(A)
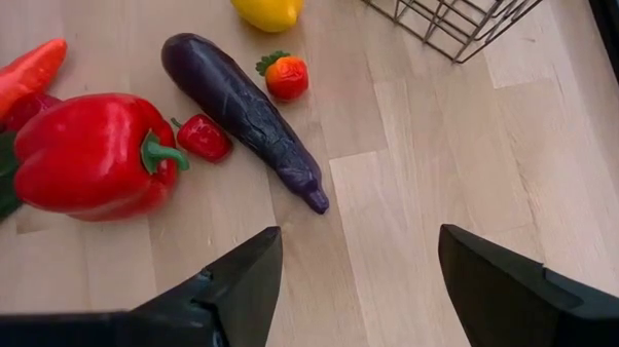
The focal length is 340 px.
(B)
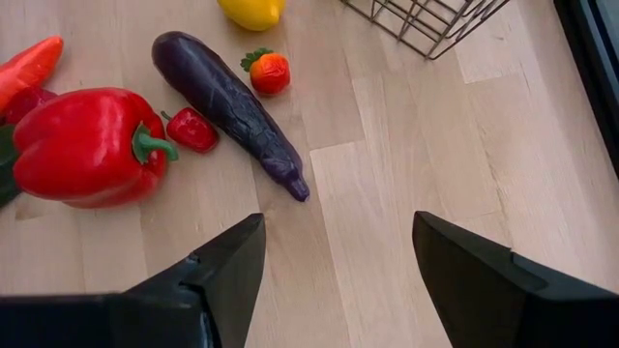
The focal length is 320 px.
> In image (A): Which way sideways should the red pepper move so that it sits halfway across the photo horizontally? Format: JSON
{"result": "right"}
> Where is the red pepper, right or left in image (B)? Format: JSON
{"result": "left"}
